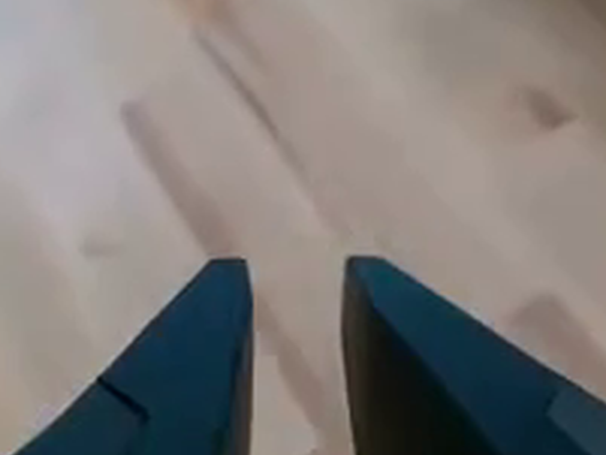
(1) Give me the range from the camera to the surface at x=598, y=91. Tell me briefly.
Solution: Roughly 0.352 metres from the viewpoint.
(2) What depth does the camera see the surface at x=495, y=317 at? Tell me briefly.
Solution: The camera is 0.329 metres from the surface at x=495, y=317.
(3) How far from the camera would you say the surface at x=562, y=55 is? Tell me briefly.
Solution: It's about 0.361 metres away.
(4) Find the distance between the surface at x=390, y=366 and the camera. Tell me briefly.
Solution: I'd say 0.092 metres.
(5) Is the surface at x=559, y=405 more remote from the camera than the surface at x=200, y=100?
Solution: No
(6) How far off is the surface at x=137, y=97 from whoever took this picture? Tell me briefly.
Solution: Its depth is about 0.395 metres.
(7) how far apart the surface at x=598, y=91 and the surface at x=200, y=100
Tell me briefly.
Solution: They're about 0.149 metres apart.
